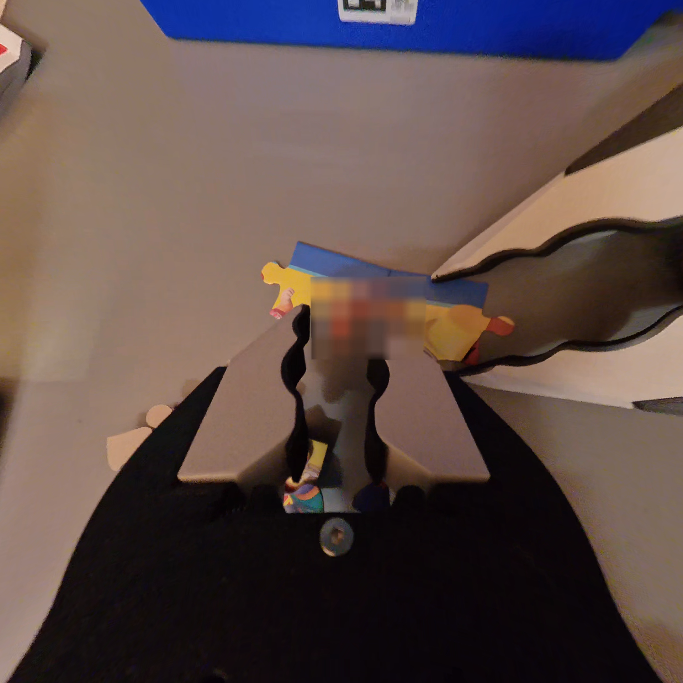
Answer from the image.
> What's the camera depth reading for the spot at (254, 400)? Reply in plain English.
As far as I can tell, the spot at (254, 400) is 8.3 cm from the camera.
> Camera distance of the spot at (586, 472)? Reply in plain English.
The distance from the camera to the spot at (586, 472) is 14.2 cm.
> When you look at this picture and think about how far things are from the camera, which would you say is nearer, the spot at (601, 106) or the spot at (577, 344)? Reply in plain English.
Comparing the spot at (601, 106) with the spot at (577, 344), the nearer to the camera is the spot at (577, 344).
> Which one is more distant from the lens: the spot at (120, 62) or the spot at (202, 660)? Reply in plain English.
Between the spot at (202, 660) and the spot at (120, 62), the one that lies farther from the camera is the spot at (120, 62).
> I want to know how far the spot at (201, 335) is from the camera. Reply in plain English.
The distance between the lens and the spot at (201, 335) is 16.7 cm.
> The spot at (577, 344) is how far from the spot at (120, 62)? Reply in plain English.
The estimated distance from the spot at (577, 344) to the spot at (120, 62) is 30.2 cm.
